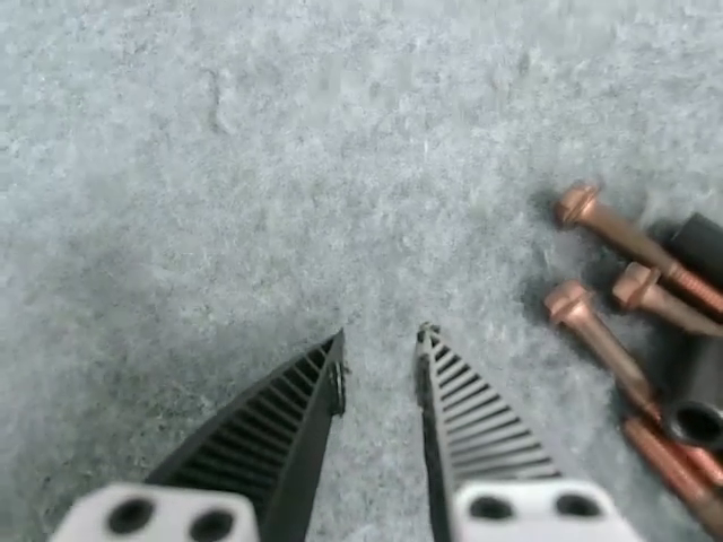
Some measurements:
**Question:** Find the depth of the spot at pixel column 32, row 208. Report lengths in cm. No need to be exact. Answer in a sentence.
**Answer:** Seen from the camera, the spot at pixel column 32, row 208 lies at a depth of 24 centimeters.

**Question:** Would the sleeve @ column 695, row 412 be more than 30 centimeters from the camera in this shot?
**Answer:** No.

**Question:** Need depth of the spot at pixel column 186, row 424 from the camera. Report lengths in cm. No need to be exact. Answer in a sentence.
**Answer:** The z-distance from the camera to the spot at pixel column 186, row 424 is 18 centimeters.

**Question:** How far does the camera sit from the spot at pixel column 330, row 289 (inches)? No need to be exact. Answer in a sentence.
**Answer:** The z-distance from the camera to the spot at pixel column 330, row 289 is 8 inches.

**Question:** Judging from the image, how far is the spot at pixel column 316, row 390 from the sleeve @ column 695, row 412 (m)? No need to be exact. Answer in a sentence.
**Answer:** Measured in 3D, the distance from the spot at pixel column 316, row 390 to the sleeve @ column 695, row 412 is 0.11 meters.

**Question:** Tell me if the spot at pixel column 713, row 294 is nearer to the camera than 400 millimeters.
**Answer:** Yes.

